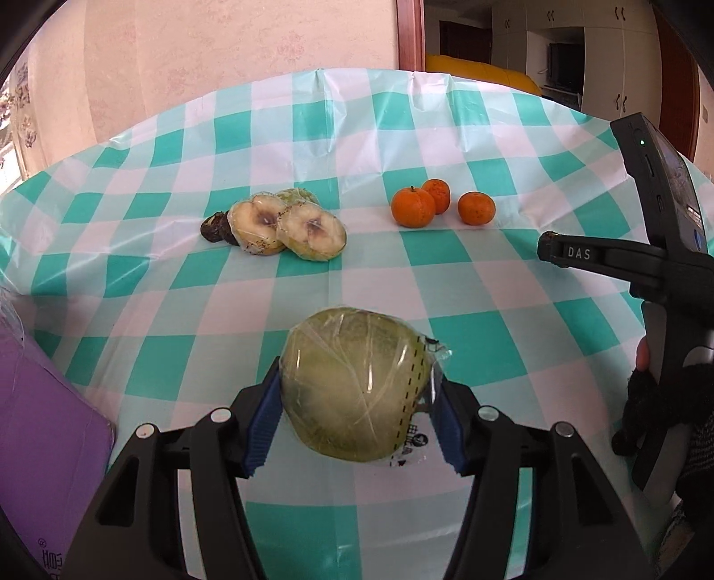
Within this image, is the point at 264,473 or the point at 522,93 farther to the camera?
the point at 522,93

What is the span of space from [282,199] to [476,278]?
0.20 m

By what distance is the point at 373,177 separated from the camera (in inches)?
12.82

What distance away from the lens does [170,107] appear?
0.55m

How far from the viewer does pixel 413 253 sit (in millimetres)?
240

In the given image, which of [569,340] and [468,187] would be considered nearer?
[569,340]

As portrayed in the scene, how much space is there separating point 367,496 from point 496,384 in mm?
99

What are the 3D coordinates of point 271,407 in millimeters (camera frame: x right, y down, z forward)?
(-31, 41, 90)

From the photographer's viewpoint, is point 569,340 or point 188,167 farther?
point 188,167

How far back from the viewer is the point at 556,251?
193 millimetres

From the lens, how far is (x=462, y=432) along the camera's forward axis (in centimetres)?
7.0

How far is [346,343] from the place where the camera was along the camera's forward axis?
99 millimetres

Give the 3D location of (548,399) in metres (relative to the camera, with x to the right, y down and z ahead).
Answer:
(0.120, 0.066, 0.132)

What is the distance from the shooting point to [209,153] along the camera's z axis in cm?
31.0

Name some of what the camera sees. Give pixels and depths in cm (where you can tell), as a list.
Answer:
- purple box (40, 442)
- checked tablecloth (313, 147): 31.9 cm
- dark fruit (214, 228): 26.6 cm

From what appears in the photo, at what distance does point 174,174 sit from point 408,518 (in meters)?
0.44

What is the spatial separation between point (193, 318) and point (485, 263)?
25.4cm

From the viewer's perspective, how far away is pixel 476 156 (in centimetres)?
30.8
